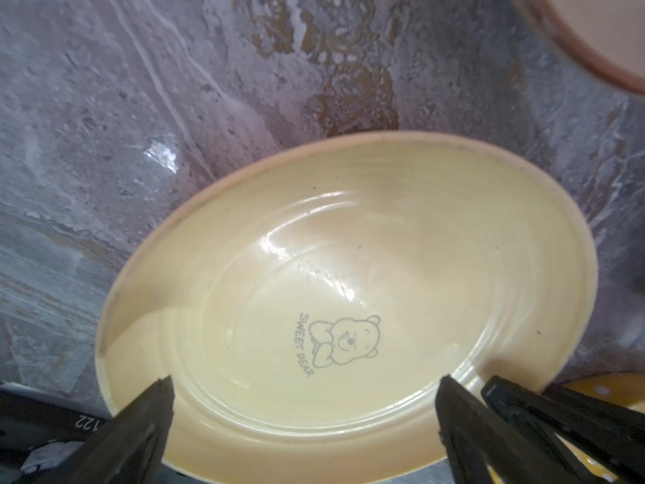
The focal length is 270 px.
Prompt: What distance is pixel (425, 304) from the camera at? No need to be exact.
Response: 137 mm

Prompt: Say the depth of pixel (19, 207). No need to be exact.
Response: 87 mm

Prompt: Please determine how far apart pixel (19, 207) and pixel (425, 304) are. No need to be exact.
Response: 168 mm

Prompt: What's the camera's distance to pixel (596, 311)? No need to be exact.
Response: 169 mm

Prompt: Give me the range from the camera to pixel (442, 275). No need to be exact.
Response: 129 mm

